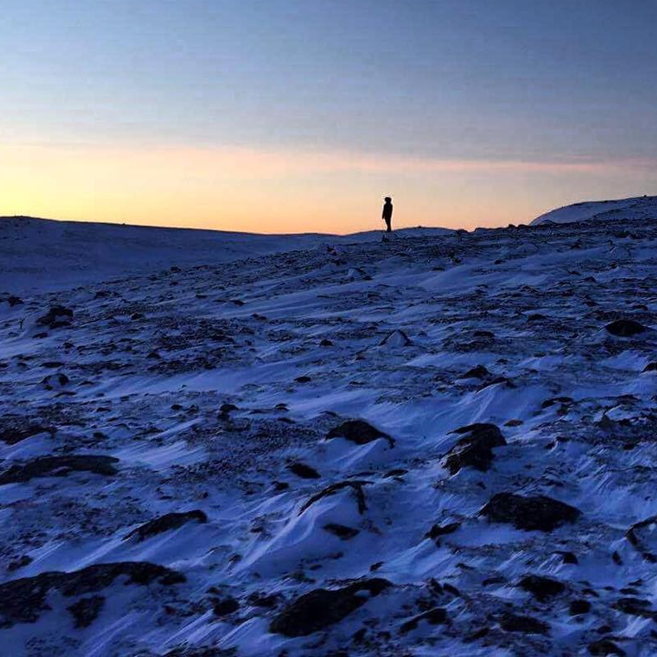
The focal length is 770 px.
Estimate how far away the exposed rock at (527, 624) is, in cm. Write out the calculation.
Endpoints: (499, 621), (548, 626)
Physical size ~ 21.1 cm
Size in pixels = sqrt((548 - 499)**2 + (626 - 621)**2) = 49 px
Depth = focal length * physical size / size in pixels = 770 * 21.1 / 49 = 331.6 cm
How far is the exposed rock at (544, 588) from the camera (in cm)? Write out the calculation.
Endpoints: (519, 581), (563, 594)
Physical size ~ 21.2 cm
Size in pixels = sqrt((563 - 519)**2 + (594 - 581)**2) = 46 px
Depth = focal length * physical size / size in pixels = 770 * 21.2 / 46 = 354.9 cm
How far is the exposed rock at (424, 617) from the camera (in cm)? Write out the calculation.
Endpoints: (399, 627), (448, 616)
Physical size ~ 22.2 cm
Size in pixels = sqrt((448 - 399)**2 + (627 - 616)**2) = 50 px
Depth = focal length * physical size / size in pixels = 770 * 22.2 / 50 = 341.9 cm
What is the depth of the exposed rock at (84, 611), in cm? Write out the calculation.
Endpoints: (70, 615), (105, 599)
Physical size ~ 19.0 cm
Size in pixels = sqrt((105 - 70)**2 + (615 - 599)**2) = 38 px
Depth = focal length * physical size / size in pixels = 770 * 19.0 / 38 = 385.0 cm
